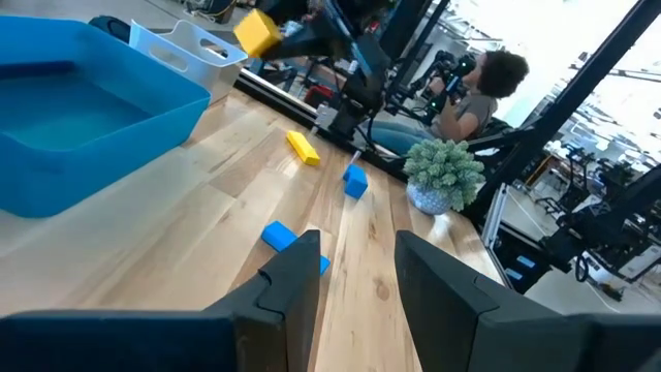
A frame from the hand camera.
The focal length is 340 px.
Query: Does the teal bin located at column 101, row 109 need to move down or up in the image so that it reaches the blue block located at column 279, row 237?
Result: Down
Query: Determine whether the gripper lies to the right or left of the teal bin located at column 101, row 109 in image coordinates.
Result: Right
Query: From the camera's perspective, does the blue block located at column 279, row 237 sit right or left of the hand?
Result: Left
